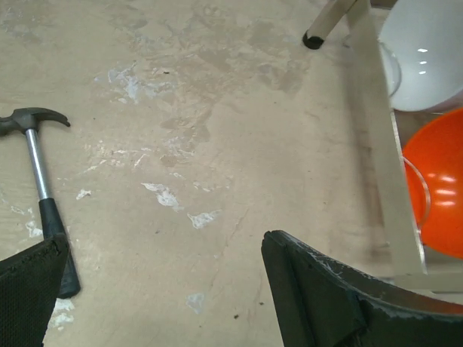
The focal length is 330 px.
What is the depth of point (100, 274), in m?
0.266
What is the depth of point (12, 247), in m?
0.262
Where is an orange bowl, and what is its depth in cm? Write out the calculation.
Position in the image: (452, 151)
Endpoints: (452, 111), (452, 256)
Size in the image = 256 - 111 = 145 px
Real size ~ 11.0 cm
Depth = focal length * real size / size in the image = 330 * 11.0 / 145 = 25.0 cm
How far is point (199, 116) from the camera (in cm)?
31.8
